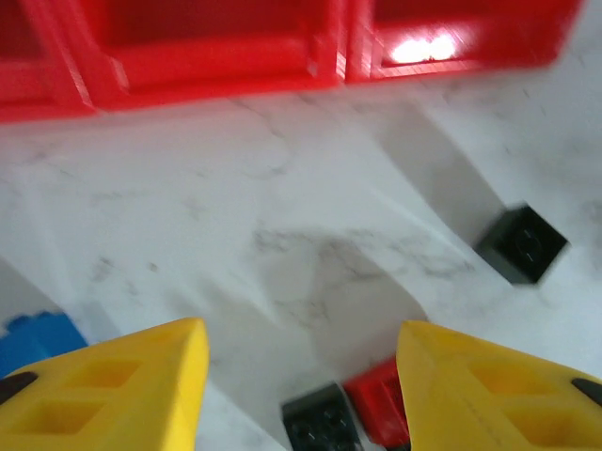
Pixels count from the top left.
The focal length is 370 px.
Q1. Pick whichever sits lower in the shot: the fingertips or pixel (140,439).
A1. pixel (140,439)

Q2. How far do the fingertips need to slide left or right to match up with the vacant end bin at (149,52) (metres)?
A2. left: 0.070

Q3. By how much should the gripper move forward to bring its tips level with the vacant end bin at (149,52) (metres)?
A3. 0.109

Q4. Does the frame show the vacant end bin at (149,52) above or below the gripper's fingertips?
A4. above

